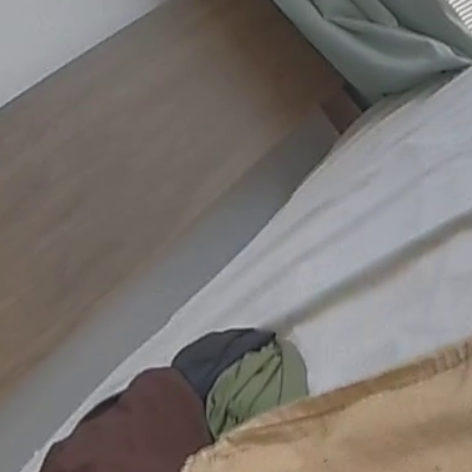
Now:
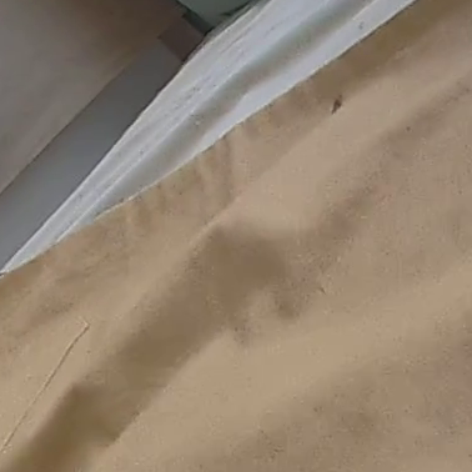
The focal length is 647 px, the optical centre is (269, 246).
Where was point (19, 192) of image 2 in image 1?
[195, 230]
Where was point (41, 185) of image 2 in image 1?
[214, 226]
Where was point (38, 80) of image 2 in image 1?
[218, 132]
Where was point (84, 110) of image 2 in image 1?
[254, 164]
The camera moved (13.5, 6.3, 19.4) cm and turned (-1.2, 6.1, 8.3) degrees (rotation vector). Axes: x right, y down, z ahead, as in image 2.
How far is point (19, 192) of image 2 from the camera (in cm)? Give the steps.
Same point in image 1: (195, 230)
Lens distortion: too large to triangulate
Depth ~ 103.6 cm
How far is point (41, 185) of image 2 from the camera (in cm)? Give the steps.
Same point in image 1: (214, 226)
Lens distortion: too large to triangulate
Depth ~ 106.2 cm
